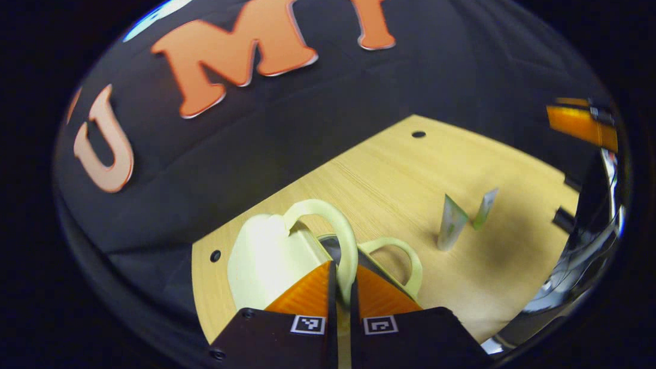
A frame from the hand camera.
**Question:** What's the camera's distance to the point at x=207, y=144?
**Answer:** around 47.6 cm

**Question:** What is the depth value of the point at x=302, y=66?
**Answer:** around 45.9 cm

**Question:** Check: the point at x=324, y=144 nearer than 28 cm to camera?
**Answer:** no

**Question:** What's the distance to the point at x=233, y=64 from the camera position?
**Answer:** around 36.5 cm

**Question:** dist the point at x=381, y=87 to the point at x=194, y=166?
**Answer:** around 71.0 cm

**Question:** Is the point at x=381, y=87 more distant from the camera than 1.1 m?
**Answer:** no

